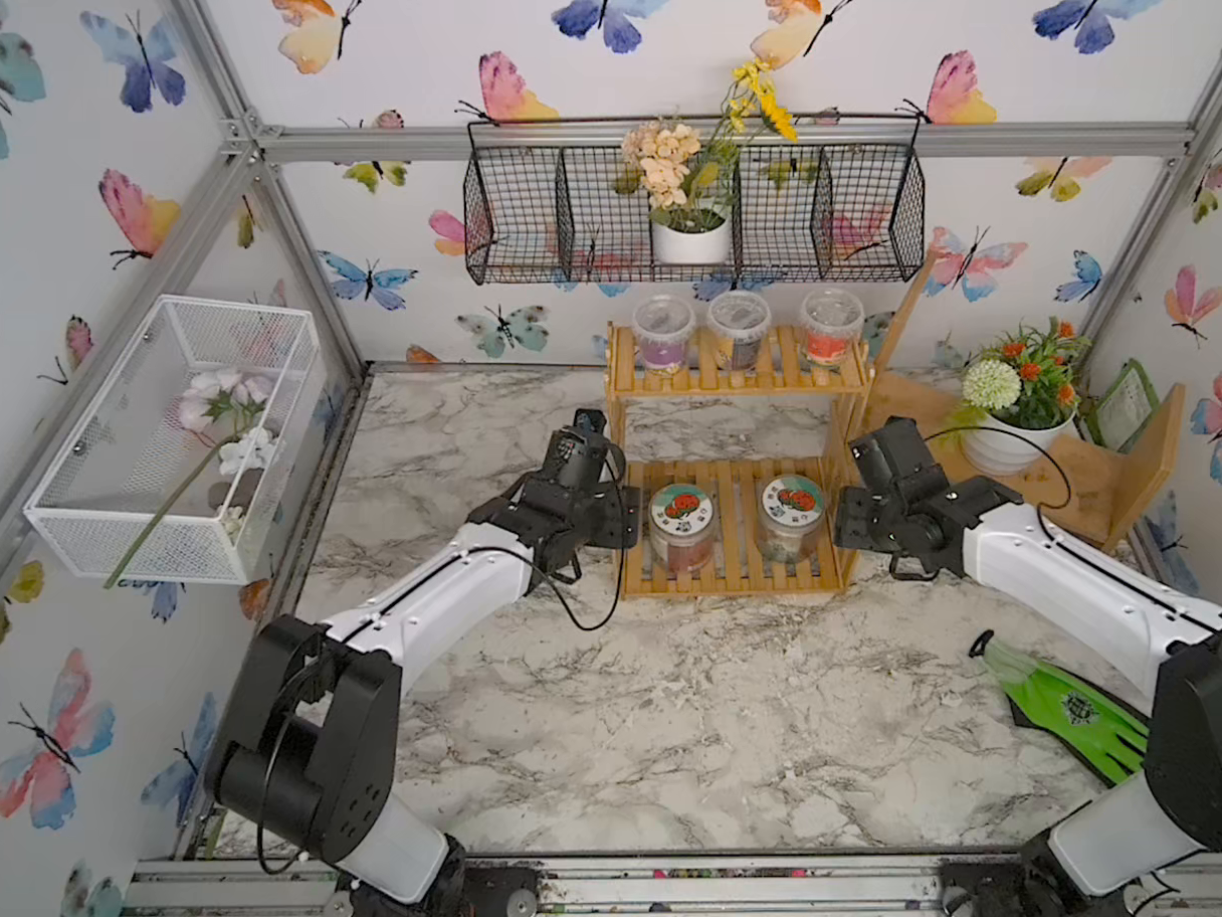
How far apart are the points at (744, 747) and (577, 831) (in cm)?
20.1
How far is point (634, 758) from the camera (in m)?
0.851
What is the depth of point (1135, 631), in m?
0.488
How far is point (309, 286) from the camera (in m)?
1.101
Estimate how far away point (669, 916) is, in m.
0.754
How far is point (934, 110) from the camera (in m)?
0.953
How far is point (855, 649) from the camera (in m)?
0.935
